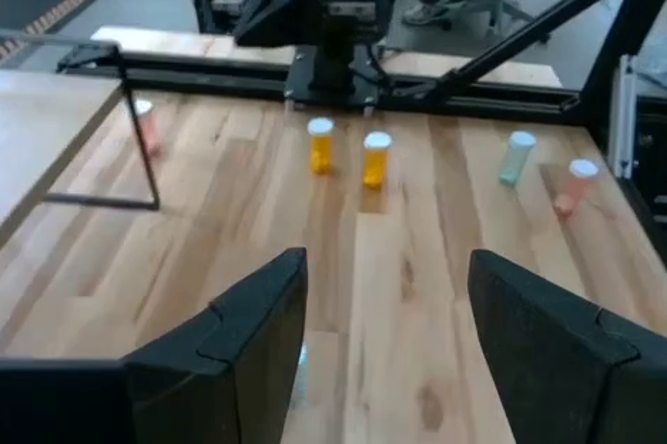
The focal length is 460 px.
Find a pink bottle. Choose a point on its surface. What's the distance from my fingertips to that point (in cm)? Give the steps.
Where the fingertips would meet: at (397, 272), depth ≈ 11.0 cm
Pink bottle: at (585, 168), depth ≈ 48.6 cm
Ahead = object depth - fingertip depth = 48.6 - 11.0 = 37.6 cm
Right of the fingertips ≈ 23.3 cm
Down from the fingertips ≈ -4.4 cm
Total distance = √(ahead² + right² + down²) = √(37.6² + 23.3² + (-4.4)²) = 44.5 cm
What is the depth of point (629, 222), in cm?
51.5
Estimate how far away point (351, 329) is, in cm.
39.3
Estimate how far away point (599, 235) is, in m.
0.497
